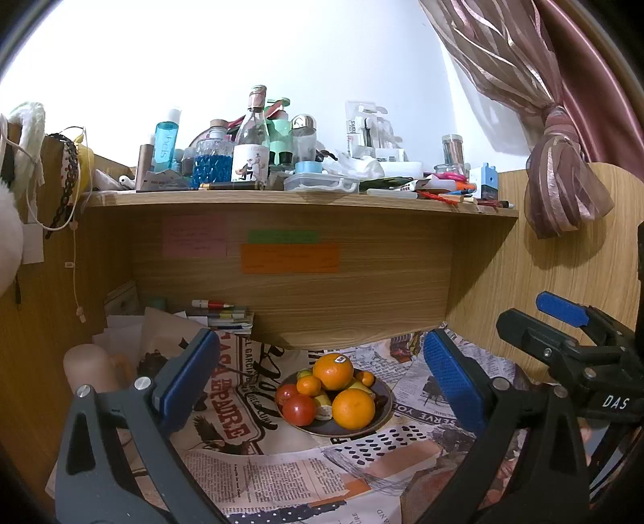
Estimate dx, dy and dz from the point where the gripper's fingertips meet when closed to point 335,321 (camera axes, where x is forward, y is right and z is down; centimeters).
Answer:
(41.9, 3.0, 10.5)

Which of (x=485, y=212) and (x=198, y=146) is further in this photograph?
(x=485, y=212)

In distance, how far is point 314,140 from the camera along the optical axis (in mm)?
388

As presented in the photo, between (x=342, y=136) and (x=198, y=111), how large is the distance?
335 mm

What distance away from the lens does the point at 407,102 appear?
530 millimetres

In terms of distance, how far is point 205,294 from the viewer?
0.478 metres

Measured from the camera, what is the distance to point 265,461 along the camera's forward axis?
23.7 centimetres

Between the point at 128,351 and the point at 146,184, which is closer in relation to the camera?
the point at 146,184

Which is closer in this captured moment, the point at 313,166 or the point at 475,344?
the point at 313,166

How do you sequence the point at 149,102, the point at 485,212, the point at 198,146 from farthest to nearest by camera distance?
the point at 149,102 → the point at 485,212 → the point at 198,146

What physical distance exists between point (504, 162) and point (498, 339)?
40.1 centimetres

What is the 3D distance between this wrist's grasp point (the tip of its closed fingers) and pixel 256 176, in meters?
0.235

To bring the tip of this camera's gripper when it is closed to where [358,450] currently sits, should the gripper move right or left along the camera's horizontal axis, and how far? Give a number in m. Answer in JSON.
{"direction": "right", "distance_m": 0.051}

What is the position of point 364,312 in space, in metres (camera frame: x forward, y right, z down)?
(0.562, 0.100, 0.123)

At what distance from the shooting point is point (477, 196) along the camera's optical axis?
1.408ft

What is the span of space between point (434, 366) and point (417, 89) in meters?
0.710

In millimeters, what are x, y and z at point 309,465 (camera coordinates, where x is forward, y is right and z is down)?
(236, -16, 263)

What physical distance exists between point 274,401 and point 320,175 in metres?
0.341

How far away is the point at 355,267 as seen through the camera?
54.2 cm

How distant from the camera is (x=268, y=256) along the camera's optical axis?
49.9 centimetres

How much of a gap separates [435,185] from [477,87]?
0.246 metres

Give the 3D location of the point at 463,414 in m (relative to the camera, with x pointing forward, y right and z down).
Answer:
(0.061, 0.047, 0.052)

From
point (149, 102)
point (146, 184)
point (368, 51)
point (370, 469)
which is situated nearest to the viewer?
point (370, 469)

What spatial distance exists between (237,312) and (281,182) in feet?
0.910

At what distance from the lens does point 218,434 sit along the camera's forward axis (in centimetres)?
27.2

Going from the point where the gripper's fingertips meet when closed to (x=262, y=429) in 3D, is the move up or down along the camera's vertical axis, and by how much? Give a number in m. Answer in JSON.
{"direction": "down", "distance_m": 0.220}

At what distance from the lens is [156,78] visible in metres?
0.381
